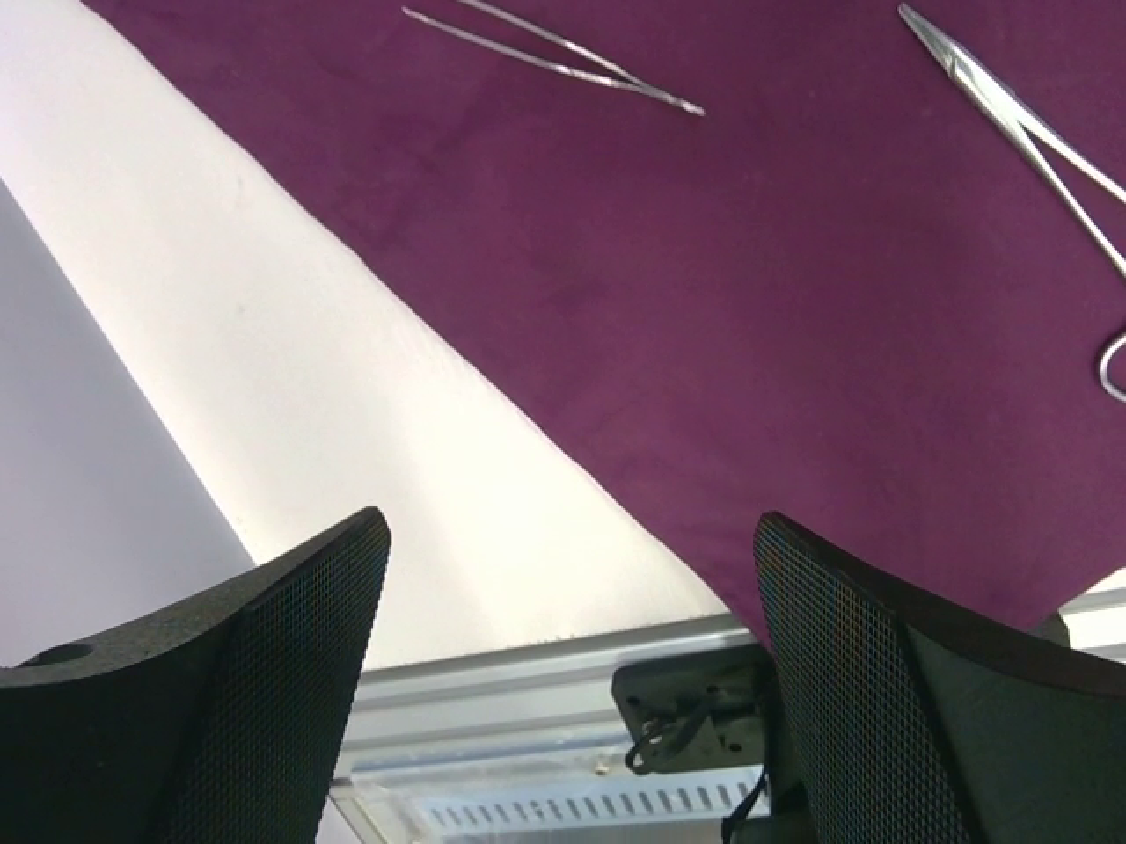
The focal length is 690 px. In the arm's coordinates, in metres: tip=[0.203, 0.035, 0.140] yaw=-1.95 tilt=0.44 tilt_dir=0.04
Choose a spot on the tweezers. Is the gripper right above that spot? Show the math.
Tweezers: at (623, 80)
Going straight down, the gripper lands at: (637, 336)
Error right in the image ≈ -0.008 m
Error up in the image ≈ 0.088 m
Image right, in the arm's axes = (cos(yaw), sin(yaw)) = (cos(-1.95), sin(-1.95)) = (-0.370, -0.929)
Image up, in the arm's axes = (-sin(yaw), cos(yaw)) = (0.929, -0.370)
Move = error right * image right + error up * image up = -0.008 * (-0.370, -0.929) + 0.088 * (0.929, -0.370) = (0.085, -0.025) m
Goal = tip + move = (0.203, 0.035) + (0.085, -0.025) = (0.288, 0.010) m
Length of the move = sqrt(0.085^2 + (-0.025)^2) = 0.089 m
Lined up (within 0.02 m)? 0.089 >= 0.02, so no
